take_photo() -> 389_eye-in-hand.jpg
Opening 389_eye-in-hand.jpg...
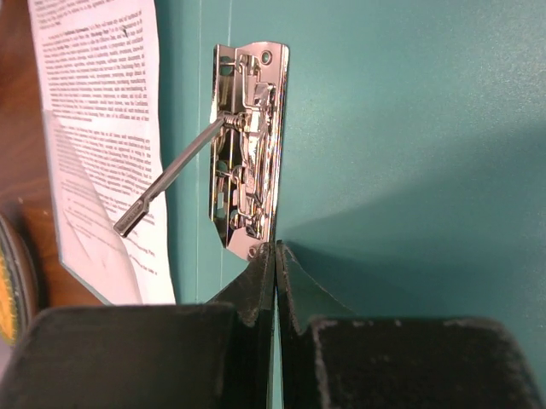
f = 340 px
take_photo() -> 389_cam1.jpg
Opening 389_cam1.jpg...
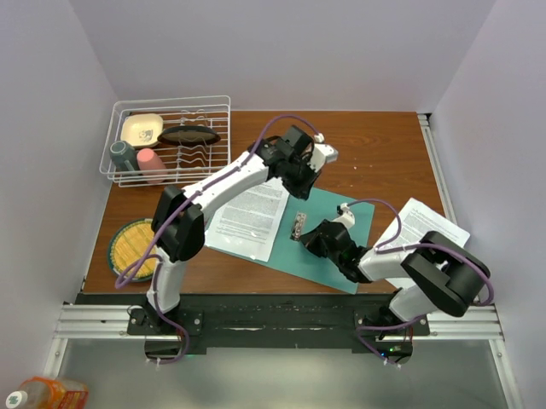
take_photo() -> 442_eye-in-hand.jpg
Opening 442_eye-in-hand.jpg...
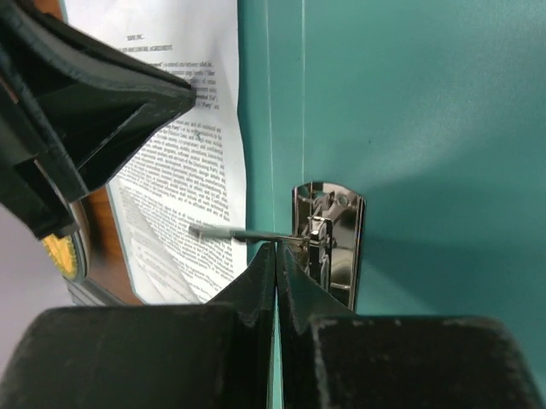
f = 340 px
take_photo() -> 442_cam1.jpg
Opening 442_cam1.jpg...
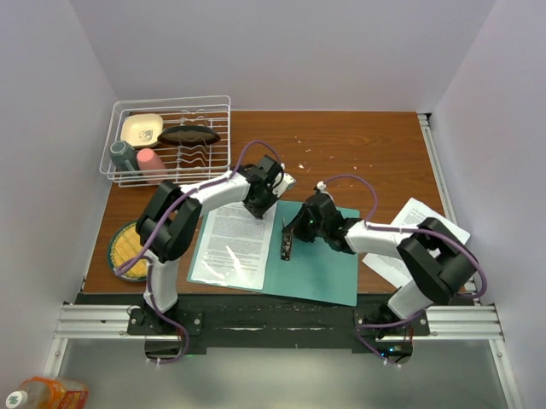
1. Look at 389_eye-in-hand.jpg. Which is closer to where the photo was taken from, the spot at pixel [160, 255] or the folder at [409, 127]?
The folder at [409, 127] is nearer.
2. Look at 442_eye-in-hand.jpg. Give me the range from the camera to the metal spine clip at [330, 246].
It's about 0.146 m away.
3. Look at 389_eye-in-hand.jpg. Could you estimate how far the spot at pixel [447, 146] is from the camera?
Somewhere near 0.103 m.
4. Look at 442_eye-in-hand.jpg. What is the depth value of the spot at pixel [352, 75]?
I'd estimate 0.127 m.
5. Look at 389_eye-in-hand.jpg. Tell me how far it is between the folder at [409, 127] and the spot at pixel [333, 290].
Looks like 0.070 m.
